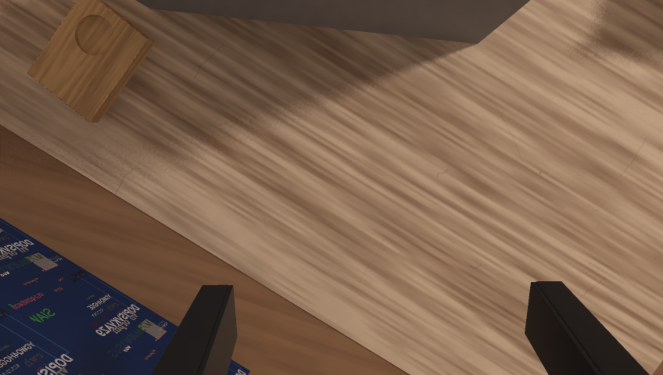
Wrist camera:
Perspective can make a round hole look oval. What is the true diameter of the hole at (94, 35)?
24 mm

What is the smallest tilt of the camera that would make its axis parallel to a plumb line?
7 deg

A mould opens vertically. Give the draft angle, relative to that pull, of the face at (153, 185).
90 deg

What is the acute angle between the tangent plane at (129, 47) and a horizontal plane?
0 deg

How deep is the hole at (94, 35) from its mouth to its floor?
4 mm

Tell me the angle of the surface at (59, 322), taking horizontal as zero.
90 deg

